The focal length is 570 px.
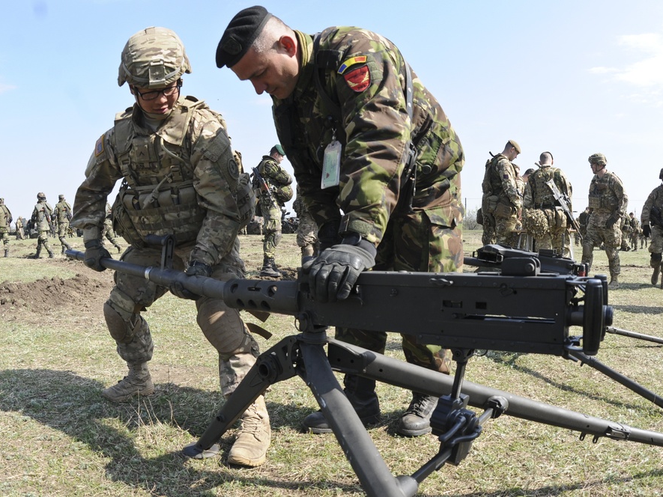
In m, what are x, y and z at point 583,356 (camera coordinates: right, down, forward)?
(1.49, 0.64, 3.35)

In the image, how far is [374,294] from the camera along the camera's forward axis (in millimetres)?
2428

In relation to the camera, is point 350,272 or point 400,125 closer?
point 350,272

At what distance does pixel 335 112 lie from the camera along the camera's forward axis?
125 inches

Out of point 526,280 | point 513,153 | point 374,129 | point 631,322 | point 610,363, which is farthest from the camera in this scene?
point 513,153

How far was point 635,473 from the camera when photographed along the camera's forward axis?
3170 millimetres

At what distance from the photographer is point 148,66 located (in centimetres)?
355

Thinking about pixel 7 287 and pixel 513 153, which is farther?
pixel 513 153

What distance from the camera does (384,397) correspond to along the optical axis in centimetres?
454

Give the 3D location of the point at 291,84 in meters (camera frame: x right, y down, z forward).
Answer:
(-0.23, -0.92, 3.22)

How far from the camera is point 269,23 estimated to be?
2984 millimetres

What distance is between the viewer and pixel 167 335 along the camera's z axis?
6.81 m

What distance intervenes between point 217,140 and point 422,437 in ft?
7.74

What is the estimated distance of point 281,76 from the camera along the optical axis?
10.2ft

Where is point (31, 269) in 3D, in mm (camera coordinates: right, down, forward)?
(-7919, 563, 15326)

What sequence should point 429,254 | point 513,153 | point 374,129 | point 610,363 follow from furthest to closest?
point 513,153 > point 610,363 > point 429,254 > point 374,129

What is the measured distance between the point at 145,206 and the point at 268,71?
1404 millimetres

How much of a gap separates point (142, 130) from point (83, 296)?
20.8ft

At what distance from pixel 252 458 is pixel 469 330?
169cm

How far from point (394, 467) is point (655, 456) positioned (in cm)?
155

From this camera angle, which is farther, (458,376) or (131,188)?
(131,188)

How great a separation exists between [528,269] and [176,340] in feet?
17.1

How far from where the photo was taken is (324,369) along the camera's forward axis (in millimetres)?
2582
